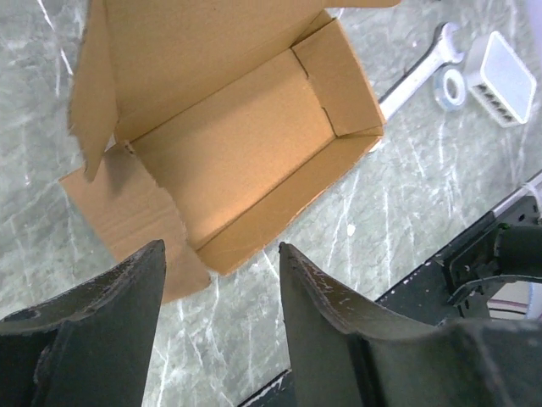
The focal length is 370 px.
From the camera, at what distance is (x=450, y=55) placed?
0.42m

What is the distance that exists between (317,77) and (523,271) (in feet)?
1.01

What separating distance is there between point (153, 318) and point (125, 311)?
0.03m

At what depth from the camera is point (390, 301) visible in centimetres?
36.3

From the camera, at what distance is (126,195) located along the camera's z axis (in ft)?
0.60

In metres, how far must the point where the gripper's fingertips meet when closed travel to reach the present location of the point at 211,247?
0.11

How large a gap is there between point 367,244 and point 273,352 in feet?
0.44

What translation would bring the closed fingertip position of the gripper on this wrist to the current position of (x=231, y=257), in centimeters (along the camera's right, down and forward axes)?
(-0.5, 1.6, 8.4)

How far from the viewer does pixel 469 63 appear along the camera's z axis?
44.1 cm

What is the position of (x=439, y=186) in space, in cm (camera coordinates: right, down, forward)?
(18.0, -1.9, 41.2)

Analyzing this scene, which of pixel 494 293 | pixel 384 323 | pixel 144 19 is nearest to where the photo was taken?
pixel 384 323

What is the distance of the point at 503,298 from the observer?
18.54 inches

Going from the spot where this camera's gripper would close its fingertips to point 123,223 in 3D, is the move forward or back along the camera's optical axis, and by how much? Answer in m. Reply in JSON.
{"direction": "forward", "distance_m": 0.039}

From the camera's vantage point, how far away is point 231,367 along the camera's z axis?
0.886ft

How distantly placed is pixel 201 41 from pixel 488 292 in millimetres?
418

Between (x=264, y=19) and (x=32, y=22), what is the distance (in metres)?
0.14

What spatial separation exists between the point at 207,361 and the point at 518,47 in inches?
22.08

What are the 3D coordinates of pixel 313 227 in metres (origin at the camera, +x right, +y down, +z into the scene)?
(0.036, 0.021, 0.318)

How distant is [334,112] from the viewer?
12.64 inches

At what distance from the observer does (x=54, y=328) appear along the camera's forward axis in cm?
5.9

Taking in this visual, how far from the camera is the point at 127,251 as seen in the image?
0.19 m

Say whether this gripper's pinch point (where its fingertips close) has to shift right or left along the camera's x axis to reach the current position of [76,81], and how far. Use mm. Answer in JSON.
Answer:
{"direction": "left", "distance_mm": 42}

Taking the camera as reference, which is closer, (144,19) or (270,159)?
(144,19)

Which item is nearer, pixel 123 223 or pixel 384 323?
pixel 384 323

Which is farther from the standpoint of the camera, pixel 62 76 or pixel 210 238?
pixel 210 238

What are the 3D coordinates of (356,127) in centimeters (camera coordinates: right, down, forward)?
(7.1, -6.3, 31.3)

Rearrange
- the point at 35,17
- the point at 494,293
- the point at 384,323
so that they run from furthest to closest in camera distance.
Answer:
the point at 494,293
the point at 35,17
the point at 384,323
